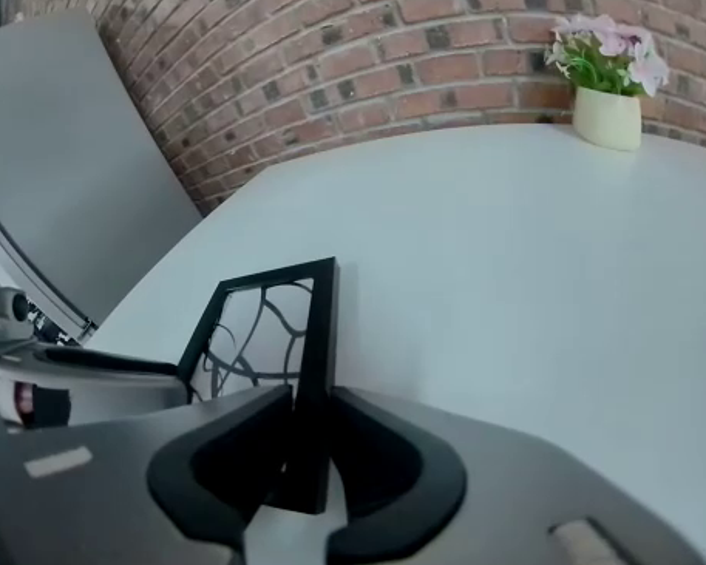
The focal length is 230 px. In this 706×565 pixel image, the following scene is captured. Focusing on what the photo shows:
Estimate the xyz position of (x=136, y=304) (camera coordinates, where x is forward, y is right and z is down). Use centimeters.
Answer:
(23.1, -28.7, 3.3)

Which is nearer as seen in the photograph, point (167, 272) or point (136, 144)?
point (167, 272)

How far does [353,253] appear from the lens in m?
0.193

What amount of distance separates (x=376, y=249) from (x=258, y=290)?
10.1 cm

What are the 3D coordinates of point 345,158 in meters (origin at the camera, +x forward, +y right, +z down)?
(0.402, -0.009, -0.230)

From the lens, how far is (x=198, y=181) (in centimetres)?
64.9

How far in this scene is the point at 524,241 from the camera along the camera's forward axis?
15.7cm

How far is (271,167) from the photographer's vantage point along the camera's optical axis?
0.526m

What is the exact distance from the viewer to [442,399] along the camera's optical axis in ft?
0.337

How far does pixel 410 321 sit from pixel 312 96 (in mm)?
511

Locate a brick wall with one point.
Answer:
(400, 23)

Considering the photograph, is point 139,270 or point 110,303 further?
point 139,270

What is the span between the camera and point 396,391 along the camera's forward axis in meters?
0.110

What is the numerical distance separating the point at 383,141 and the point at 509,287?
1.325 feet

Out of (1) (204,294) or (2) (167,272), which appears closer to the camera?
(1) (204,294)

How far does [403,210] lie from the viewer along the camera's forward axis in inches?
8.72

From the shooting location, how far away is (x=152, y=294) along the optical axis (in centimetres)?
23.9

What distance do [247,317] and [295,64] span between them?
1.699ft
